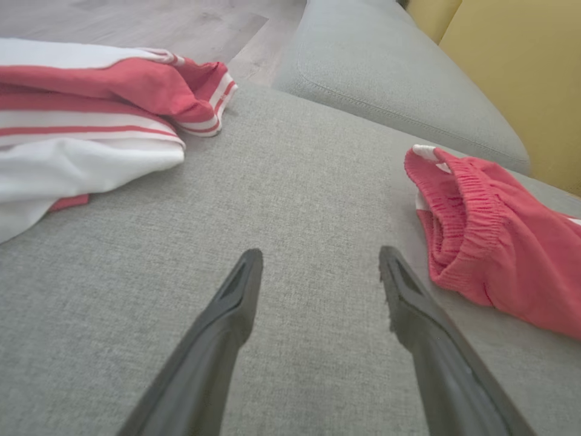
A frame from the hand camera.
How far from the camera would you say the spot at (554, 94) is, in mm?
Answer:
611 mm
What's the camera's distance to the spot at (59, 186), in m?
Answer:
0.159 m
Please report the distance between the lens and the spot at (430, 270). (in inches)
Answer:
7.3 in
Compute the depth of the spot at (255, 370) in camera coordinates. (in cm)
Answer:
13.2 cm
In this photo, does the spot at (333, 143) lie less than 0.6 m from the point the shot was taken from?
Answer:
Yes
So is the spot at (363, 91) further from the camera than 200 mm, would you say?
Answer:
Yes
